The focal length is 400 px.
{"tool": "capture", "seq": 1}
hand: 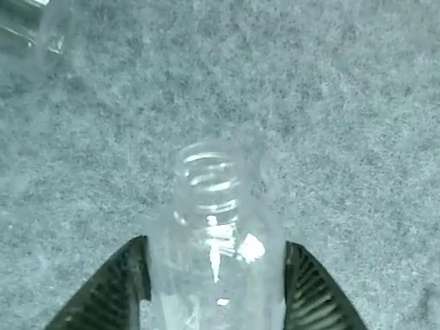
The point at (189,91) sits 190 mm from the camera.
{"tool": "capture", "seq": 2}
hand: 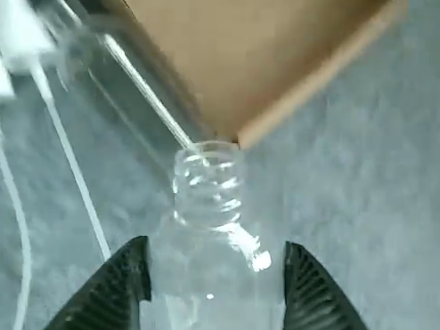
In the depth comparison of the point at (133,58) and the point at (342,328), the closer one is the point at (342,328).
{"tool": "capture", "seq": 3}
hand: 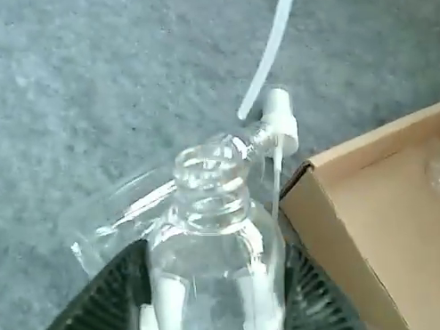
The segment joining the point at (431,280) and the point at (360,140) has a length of 89 mm.
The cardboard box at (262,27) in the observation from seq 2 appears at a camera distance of 226 mm.
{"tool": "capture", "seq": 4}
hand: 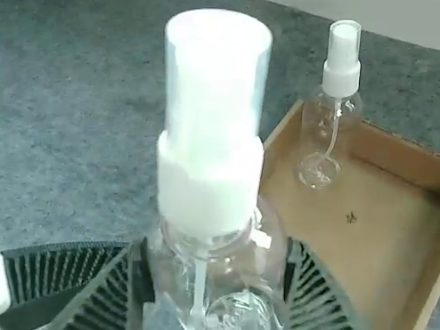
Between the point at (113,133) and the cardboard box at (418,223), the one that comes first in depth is the cardboard box at (418,223).
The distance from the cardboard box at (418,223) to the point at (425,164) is 47 mm.
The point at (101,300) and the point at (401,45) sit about 429 mm from each other.
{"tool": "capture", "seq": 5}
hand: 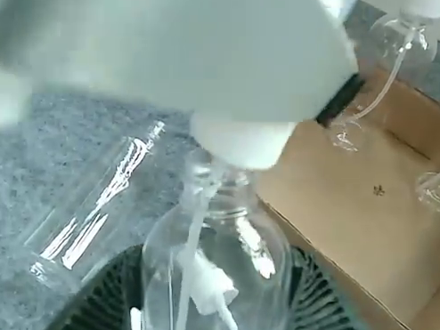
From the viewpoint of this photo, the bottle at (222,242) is 110 mm away.
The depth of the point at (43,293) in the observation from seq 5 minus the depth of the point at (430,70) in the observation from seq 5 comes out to -166 mm.
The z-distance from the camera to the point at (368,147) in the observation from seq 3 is 205 mm.
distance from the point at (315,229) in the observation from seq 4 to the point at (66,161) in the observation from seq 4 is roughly 234 mm
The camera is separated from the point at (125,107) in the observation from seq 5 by 291 mm.
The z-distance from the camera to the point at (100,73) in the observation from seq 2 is 202 mm.
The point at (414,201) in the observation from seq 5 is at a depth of 269 mm.
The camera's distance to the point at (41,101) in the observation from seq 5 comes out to 286 mm.
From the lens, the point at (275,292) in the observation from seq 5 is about 108 mm away.
